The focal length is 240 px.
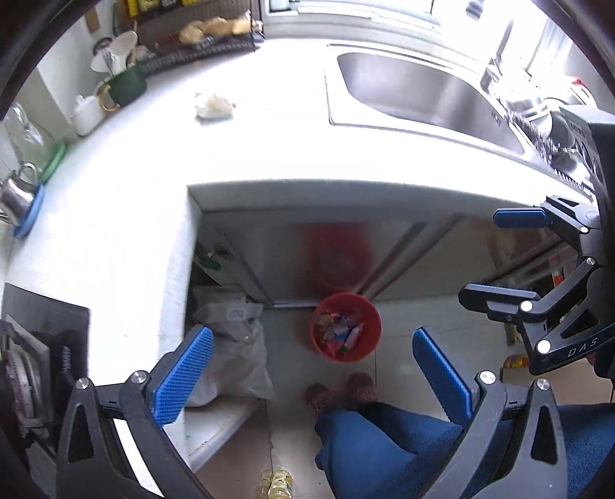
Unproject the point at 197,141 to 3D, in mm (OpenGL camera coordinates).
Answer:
(-126, 130, -218)

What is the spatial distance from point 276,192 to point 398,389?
34.22 inches

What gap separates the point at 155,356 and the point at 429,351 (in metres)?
0.190

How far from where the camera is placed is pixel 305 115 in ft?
0.768

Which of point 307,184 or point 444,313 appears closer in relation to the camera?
point 307,184

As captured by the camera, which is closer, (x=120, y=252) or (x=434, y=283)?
(x=120, y=252)

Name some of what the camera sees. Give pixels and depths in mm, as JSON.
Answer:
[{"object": "steel cabinet door", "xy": [277, 253], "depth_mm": 393}, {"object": "steel sink", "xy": [423, 91], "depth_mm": 462}, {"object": "white bench", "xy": [153, 161], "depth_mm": 209}, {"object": "crumpled white scrap", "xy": [213, 104], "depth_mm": 236}]

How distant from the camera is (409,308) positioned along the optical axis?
875mm

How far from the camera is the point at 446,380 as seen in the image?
7.0 centimetres

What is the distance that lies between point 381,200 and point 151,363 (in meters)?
0.266

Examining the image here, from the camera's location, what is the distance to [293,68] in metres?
0.299

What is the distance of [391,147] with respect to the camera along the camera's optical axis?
214 mm

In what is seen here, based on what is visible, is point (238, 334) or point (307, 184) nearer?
point (307, 184)

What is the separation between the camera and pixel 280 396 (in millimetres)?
734

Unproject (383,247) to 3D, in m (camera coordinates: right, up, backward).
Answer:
(0.122, 0.016, -0.375)

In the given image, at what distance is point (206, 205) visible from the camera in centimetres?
23.6

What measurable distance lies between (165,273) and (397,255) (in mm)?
368

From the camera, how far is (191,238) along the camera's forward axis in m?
0.229
